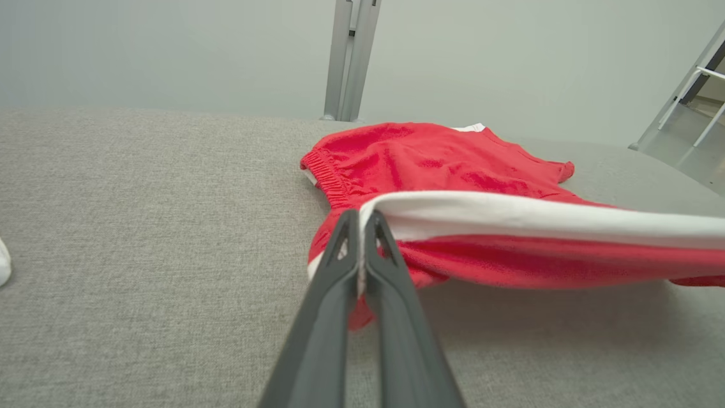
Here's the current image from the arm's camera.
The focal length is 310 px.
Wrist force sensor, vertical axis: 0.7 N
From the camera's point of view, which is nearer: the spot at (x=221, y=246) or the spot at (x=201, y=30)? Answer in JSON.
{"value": "spot at (x=221, y=246)"}
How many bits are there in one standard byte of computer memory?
Eight bits
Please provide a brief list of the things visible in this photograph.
Red and white garment, gripper, grey surface, pale panels, metal post
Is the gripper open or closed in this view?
The gripper is closed, with its fingertips pinching the fabric.
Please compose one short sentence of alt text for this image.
A gripper holds the white edge of a red garment above a grey surface.
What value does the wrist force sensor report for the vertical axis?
The wrist force sensor reports 0.7 N for the vertical axis.
